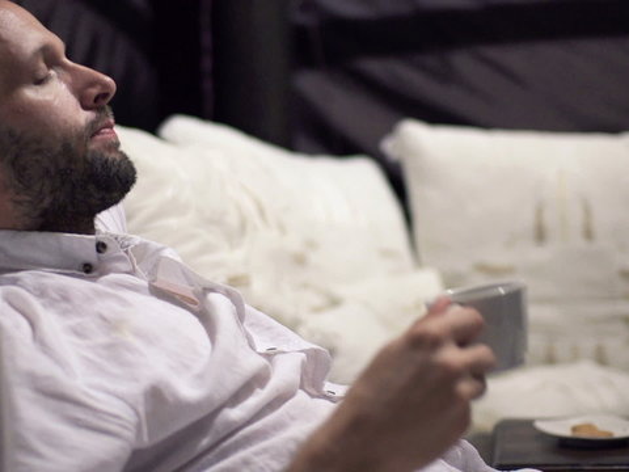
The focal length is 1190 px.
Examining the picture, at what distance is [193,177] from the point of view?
1.93 metres

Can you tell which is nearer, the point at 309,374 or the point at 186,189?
the point at 309,374

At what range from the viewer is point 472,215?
2525mm

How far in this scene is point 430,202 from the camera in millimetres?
2592

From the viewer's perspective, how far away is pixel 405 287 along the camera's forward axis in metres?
2.22

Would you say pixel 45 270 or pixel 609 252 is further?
pixel 609 252

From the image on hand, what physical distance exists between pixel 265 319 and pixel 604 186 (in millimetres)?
1277

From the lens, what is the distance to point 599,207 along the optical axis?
2444 mm

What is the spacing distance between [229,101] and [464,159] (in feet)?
1.98

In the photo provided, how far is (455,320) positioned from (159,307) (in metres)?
0.44

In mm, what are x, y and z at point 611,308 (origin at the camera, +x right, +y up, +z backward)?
(598, -147, -2417)

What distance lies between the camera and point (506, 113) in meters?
2.87

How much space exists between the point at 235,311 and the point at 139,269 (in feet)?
0.39

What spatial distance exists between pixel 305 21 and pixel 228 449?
199 centimetres

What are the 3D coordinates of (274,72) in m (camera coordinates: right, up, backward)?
(-0.10, 0.39, -2.86)

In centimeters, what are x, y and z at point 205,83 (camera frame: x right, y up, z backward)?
(-26, 37, -288)

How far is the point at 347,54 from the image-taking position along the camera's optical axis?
3003 mm

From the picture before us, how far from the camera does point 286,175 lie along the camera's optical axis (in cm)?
236

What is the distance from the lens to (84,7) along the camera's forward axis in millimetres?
2191

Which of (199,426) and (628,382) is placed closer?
(199,426)

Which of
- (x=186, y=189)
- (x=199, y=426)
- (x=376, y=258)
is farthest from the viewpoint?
(x=376, y=258)

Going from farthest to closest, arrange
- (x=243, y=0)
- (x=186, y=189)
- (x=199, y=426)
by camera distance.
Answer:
(x=243, y=0) → (x=186, y=189) → (x=199, y=426)

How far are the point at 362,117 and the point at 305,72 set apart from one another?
0.62ft
